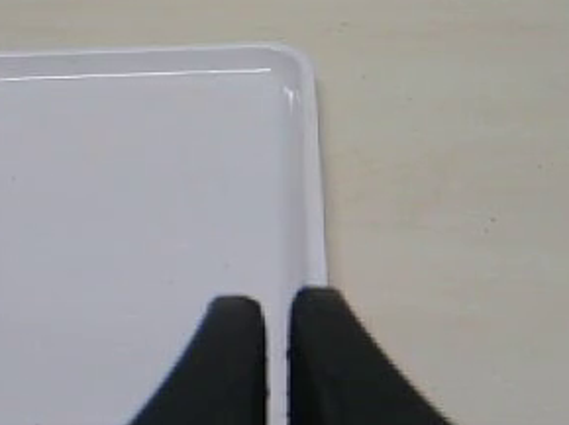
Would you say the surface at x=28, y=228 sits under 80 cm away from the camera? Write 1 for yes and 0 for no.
1

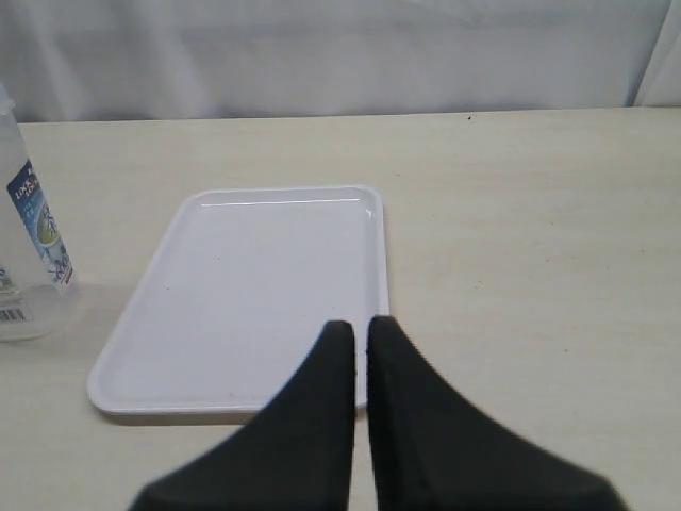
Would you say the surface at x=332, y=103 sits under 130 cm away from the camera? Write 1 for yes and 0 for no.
1

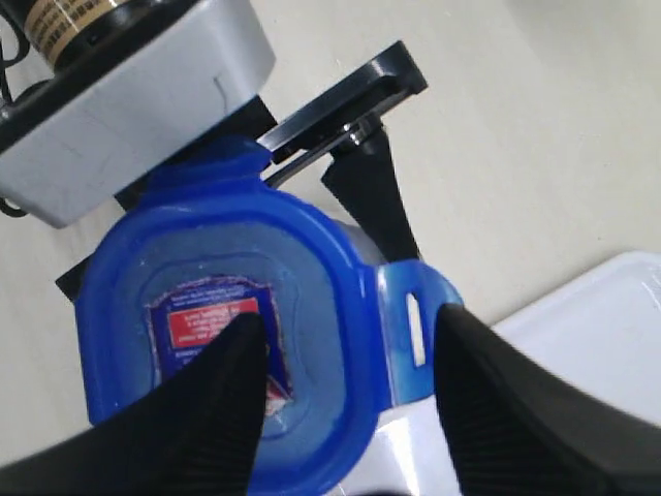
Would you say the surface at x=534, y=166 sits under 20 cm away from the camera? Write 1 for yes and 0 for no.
0

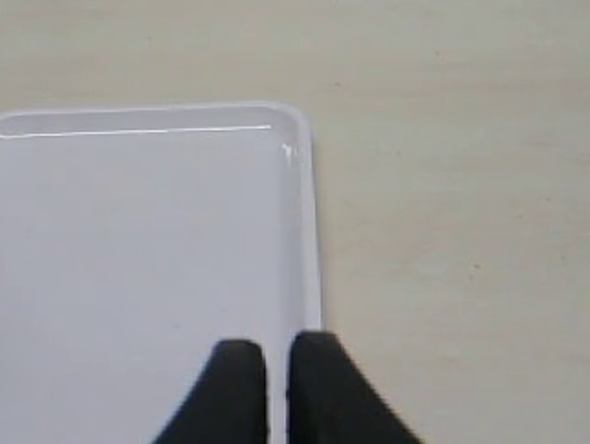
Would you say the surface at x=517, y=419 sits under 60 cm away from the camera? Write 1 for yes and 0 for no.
1

